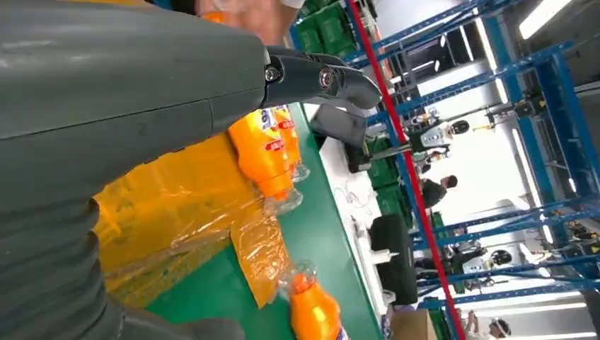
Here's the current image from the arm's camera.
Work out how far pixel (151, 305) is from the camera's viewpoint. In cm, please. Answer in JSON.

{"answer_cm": 27.9}

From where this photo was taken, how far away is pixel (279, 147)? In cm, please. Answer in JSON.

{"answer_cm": 44.1}

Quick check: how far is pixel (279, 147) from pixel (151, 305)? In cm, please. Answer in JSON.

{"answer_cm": 25.0}

